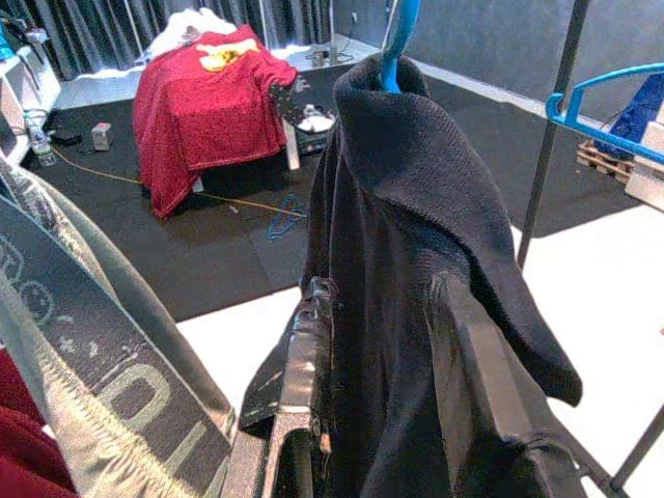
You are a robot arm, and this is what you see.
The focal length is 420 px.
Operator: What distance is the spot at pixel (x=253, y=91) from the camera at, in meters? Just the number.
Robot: 1.384
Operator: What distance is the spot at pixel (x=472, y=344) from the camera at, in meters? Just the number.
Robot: 0.073
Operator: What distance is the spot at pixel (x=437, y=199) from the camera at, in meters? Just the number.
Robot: 0.122
